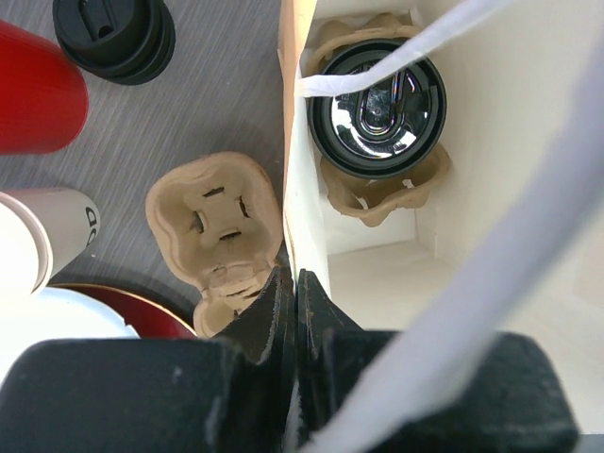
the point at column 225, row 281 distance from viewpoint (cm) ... 31.7
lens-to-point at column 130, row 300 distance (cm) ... 35.7
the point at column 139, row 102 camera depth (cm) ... 34.4
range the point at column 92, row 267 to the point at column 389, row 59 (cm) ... 33.9
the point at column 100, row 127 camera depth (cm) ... 34.7
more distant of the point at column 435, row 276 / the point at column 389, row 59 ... point at column 435, row 276
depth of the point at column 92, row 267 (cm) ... 37.6
